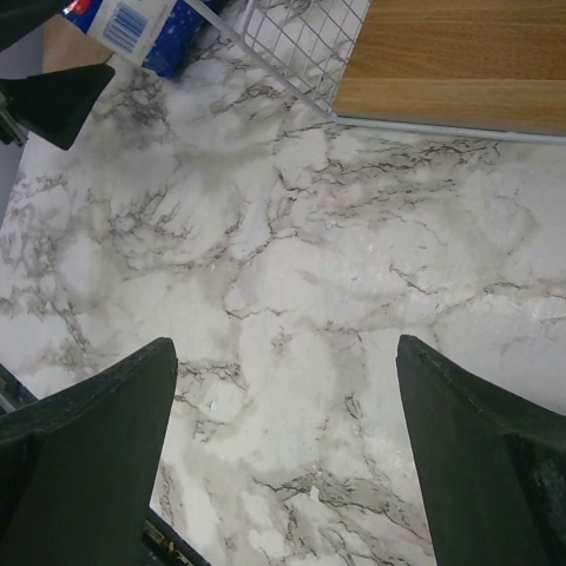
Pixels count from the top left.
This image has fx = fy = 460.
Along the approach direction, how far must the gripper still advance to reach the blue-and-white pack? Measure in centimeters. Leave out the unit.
29.6
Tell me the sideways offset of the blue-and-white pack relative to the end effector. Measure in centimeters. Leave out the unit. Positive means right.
-11.0
